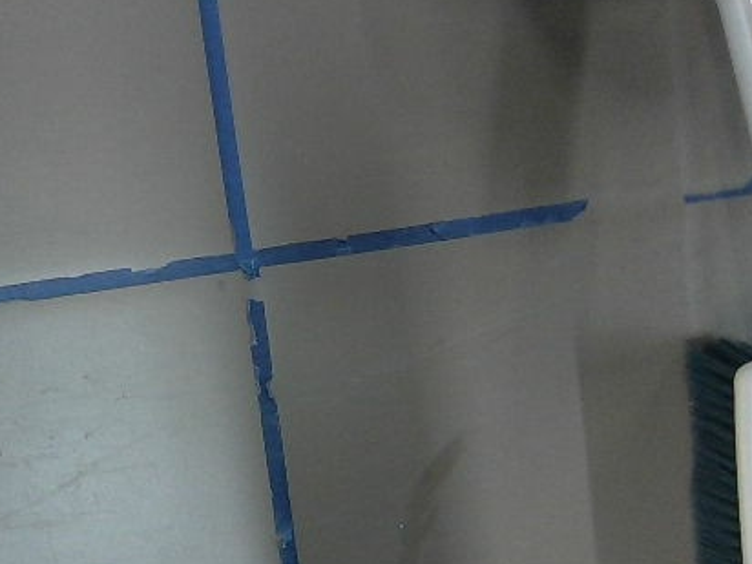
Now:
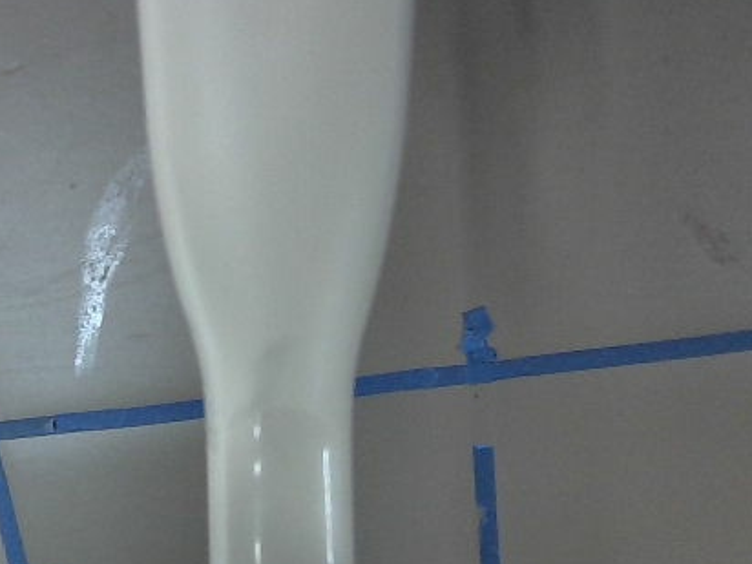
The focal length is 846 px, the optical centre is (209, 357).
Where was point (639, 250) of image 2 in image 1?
out of view
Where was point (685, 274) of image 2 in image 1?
out of view
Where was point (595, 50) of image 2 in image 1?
out of view
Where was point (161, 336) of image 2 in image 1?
out of view
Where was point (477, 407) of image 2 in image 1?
out of view
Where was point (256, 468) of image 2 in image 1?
out of view
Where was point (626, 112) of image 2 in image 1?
out of view
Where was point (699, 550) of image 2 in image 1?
out of view
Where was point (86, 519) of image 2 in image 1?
out of view
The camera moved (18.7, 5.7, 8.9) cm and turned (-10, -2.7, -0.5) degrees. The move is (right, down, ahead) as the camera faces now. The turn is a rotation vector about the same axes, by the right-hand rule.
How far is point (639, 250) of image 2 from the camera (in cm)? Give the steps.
Same point in image 1: out of view, so can't triangulate
Estimated depth ≈ 37.7 cm
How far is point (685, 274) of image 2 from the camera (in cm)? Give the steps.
Same point in image 1: out of view, so can't triangulate
Estimated depth ≈ 37.9 cm
